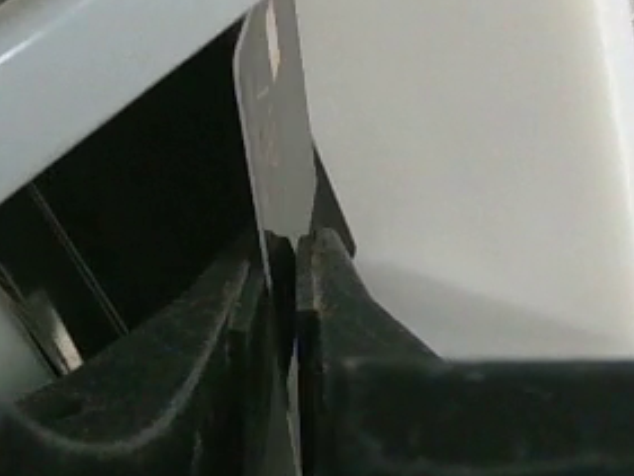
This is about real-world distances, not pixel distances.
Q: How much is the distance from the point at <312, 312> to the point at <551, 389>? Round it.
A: About 0.07 meters
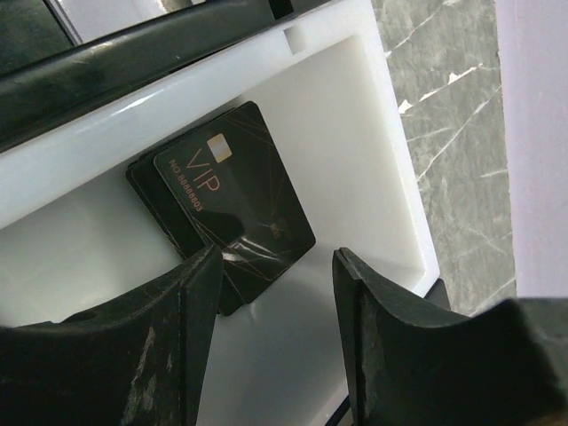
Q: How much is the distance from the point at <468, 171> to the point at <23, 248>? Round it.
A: About 0.34 meters
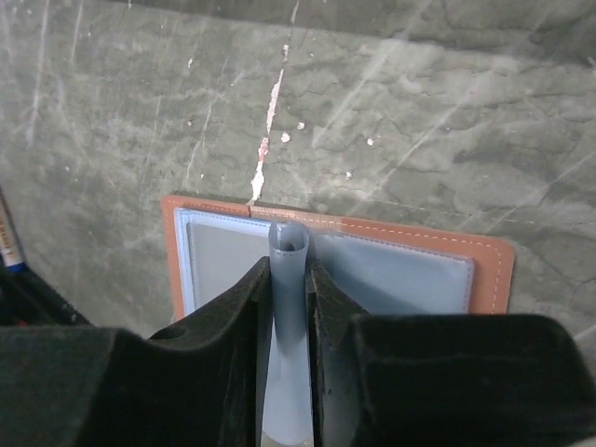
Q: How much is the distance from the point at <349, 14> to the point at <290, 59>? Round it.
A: About 0.03 meters
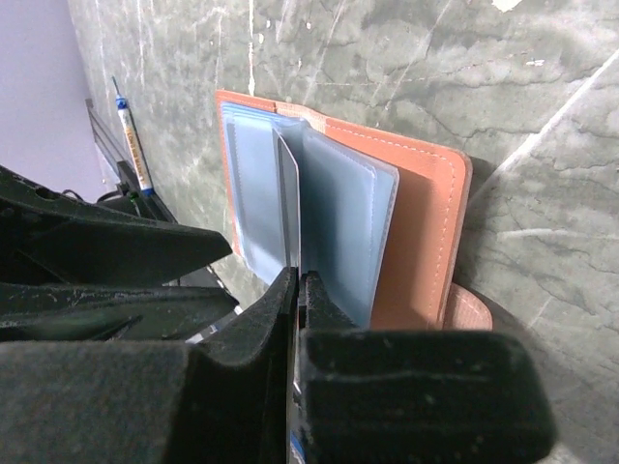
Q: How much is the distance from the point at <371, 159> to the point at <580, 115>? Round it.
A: About 0.06 meters
